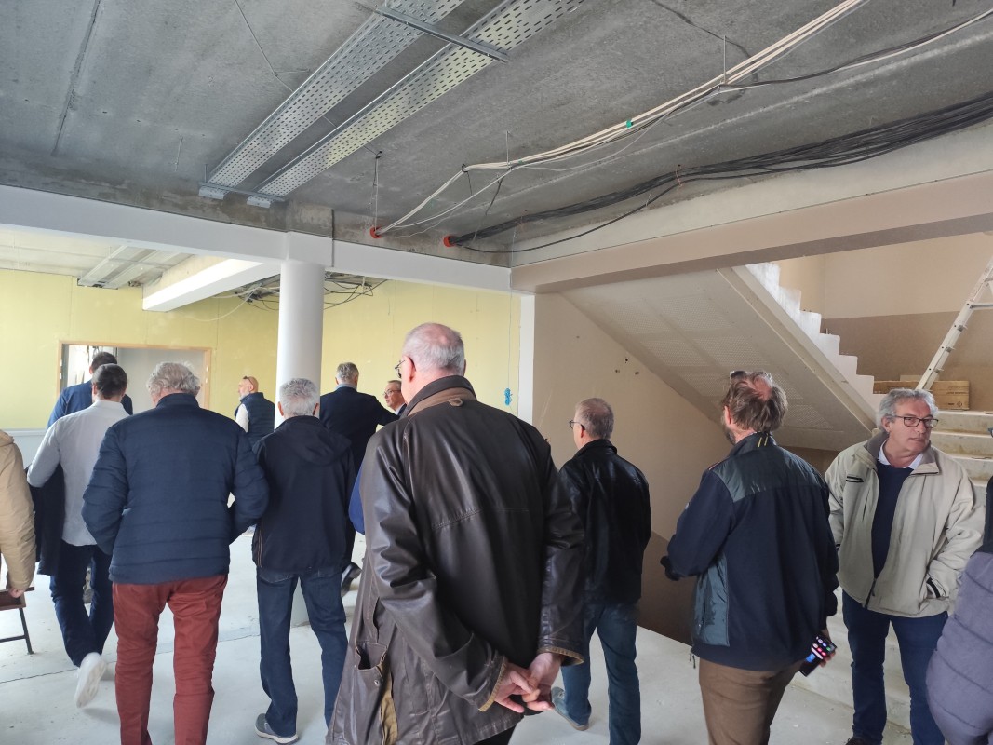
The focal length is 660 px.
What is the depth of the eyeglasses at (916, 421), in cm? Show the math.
Opposite edges: (892, 418), (937, 419)
Physical span ≈ 18.9 cm
Apparent span = √((937 - 892)² + (419 - 418)²) = 45 px
Depth = focal length · physical span / apparent span = 660 · 18.9 / 45 = 277.2 cm
